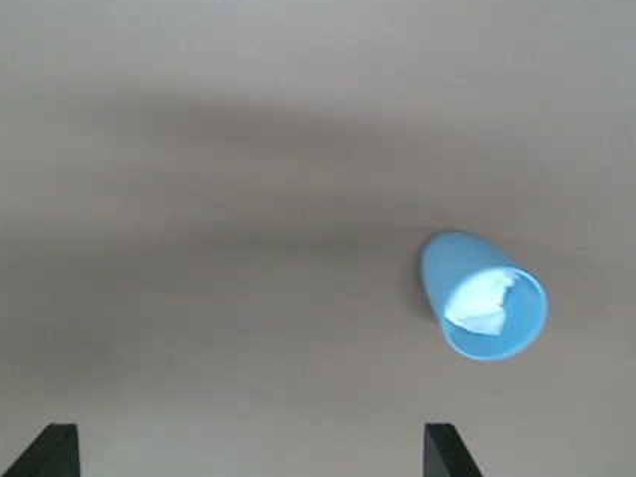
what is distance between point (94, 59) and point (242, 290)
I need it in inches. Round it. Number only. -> 9
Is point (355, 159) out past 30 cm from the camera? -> Yes.
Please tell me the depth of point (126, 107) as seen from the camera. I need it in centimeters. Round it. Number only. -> 45
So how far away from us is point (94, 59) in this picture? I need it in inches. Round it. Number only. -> 17
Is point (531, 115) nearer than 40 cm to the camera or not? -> No.
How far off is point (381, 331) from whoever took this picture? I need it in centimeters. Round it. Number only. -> 56
